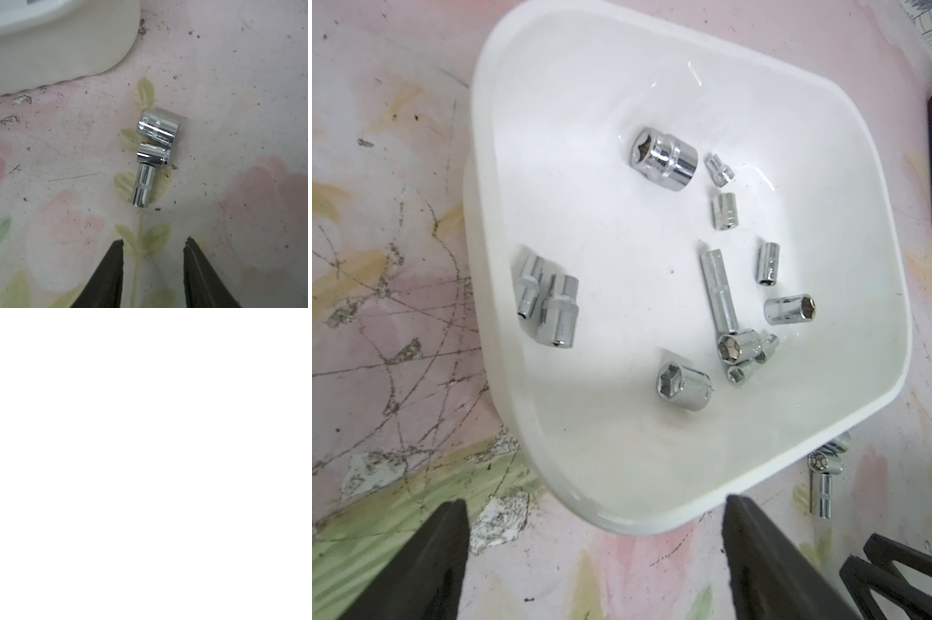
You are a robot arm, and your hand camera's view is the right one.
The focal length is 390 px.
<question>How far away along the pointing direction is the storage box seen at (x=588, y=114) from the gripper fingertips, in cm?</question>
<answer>14.3 centimeters in the pointing direction.</answer>
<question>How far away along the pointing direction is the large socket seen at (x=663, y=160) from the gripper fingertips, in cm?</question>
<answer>15.3 centimeters in the pointing direction.</answer>
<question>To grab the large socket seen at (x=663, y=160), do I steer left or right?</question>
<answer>Right, no doubt.</answer>
